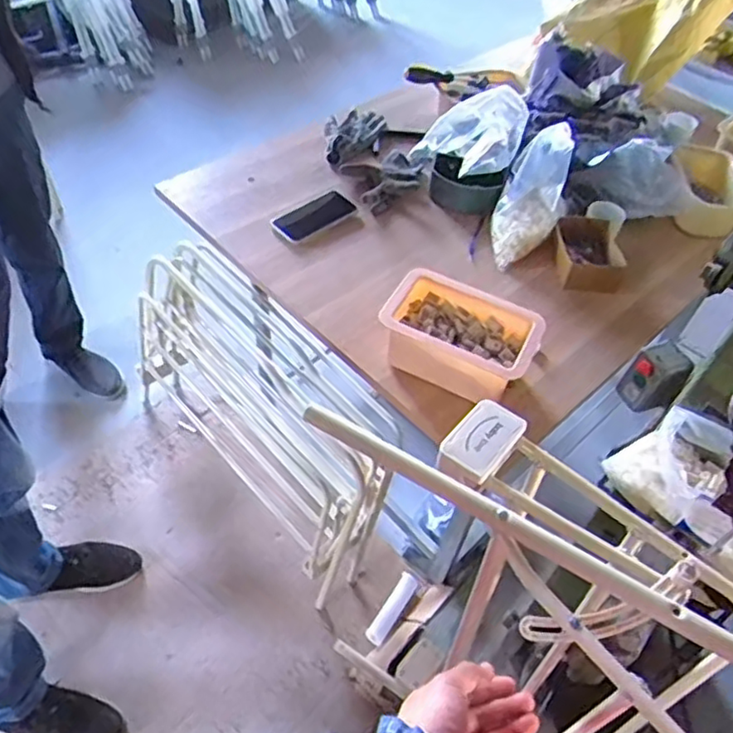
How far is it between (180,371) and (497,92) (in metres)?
0.919

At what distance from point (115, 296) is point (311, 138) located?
738mm

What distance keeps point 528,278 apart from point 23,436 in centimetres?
126.0

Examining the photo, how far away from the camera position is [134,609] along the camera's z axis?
138.3 centimetres

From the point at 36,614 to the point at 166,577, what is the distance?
25.7 cm

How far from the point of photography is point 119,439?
1.647m

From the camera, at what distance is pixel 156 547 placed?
1470mm

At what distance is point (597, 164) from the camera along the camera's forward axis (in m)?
1.199

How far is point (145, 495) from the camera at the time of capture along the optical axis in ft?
5.094

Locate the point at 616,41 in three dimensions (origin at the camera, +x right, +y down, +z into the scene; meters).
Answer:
(0.532, -0.691, 1.398)

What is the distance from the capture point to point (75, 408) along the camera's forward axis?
66.04 inches

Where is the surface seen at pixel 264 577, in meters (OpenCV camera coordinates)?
(-0.228, 0.474, 1.474)

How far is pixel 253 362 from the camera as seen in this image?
4.641 ft

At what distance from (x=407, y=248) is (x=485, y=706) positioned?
762 millimetres

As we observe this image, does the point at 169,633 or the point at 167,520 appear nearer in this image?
the point at 169,633

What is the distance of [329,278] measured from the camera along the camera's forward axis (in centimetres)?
109.2

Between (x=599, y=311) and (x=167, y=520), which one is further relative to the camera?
(x=167, y=520)

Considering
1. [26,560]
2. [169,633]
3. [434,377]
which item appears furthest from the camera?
[169,633]

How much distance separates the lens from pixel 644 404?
0.815m

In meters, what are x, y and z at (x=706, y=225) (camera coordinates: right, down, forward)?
(0.606, -0.252, 1.171)

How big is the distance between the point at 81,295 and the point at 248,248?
2.615 ft

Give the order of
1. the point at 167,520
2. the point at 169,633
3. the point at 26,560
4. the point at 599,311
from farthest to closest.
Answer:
1. the point at 167,520
2. the point at 169,633
3. the point at 26,560
4. the point at 599,311

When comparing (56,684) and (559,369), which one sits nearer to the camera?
(559,369)
